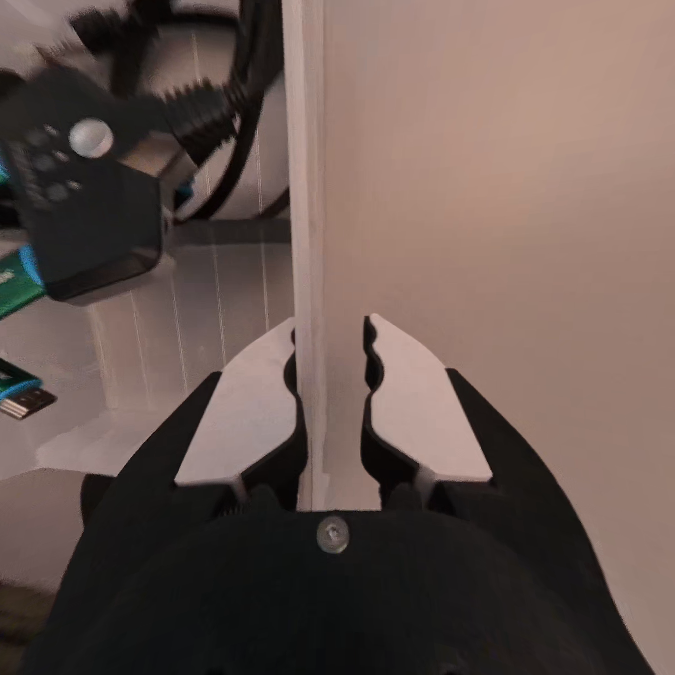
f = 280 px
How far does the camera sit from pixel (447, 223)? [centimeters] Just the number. 16.8
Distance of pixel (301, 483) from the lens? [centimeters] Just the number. 12.0
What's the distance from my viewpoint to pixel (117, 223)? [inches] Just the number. 3.7
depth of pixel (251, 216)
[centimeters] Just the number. 18.3
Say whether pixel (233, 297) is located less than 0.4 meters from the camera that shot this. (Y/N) Y.
